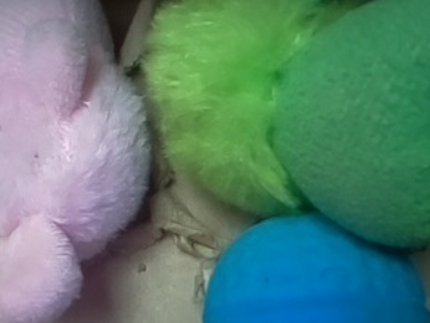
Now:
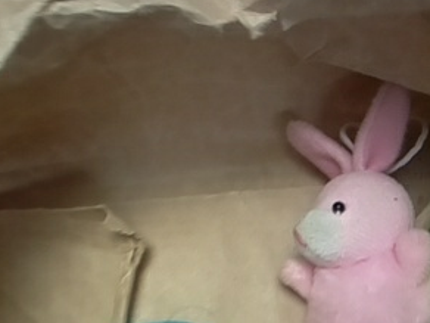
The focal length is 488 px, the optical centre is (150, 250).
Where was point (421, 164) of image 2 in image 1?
out of view
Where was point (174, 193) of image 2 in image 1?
out of view
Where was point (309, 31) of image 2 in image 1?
out of view
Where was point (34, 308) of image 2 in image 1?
out of view
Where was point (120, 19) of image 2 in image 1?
out of view
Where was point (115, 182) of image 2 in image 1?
out of view
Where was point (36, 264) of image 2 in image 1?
out of view
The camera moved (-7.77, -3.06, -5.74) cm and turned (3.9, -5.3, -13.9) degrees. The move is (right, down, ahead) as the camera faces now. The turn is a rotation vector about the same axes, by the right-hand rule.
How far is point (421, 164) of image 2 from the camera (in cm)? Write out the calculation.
Same point in image 1: out of view, so can't triangulate
Depth ≈ 17.0 cm
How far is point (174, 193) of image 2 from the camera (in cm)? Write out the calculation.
Same point in image 1: out of view, so can't triangulate
Depth ≈ 20.0 cm
